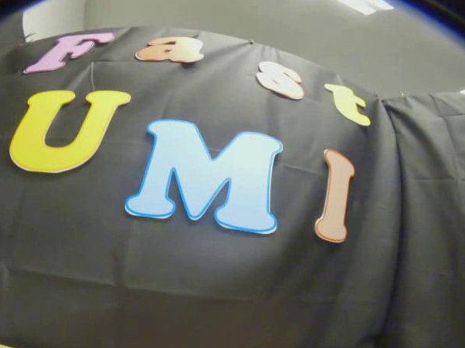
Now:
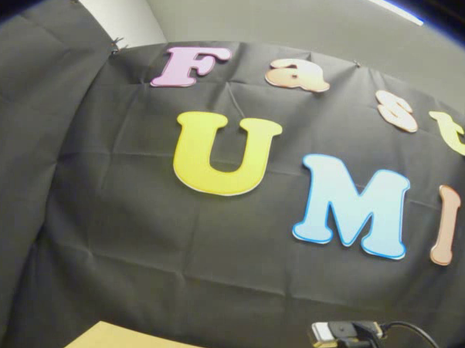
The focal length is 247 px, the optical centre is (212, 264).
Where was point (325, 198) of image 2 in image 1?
[168, 165]
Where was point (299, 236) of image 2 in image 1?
[132, 211]
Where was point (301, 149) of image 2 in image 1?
[150, 116]
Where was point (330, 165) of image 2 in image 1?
[179, 129]
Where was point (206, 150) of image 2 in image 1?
[45, 126]
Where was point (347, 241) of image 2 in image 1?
[194, 214]
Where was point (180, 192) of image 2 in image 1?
[13, 174]
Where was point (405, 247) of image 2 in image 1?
[277, 218]
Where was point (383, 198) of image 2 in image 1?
[245, 162]
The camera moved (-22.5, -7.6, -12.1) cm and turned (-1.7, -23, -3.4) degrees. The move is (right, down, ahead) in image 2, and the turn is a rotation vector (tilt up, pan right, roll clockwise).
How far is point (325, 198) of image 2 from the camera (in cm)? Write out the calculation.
Same point in image 1: (168, 165)
Lens distortion: too large to triangulate
Depth by eye ≈ 72.0 cm
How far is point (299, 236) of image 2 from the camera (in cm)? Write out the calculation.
Same point in image 1: (132, 211)
Lens distortion: too large to triangulate
Depth by eye ≈ 74.7 cm
